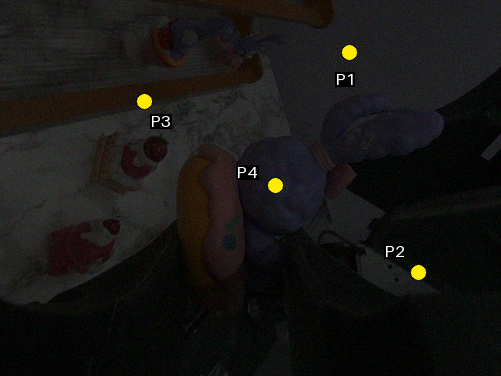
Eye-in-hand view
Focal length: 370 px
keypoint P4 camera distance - 11.3 cm
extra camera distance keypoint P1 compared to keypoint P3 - 32.5 cm
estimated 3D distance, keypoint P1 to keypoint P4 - 67.9 cm
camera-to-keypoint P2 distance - 11.5 cm
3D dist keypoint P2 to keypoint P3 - 33.7 cm
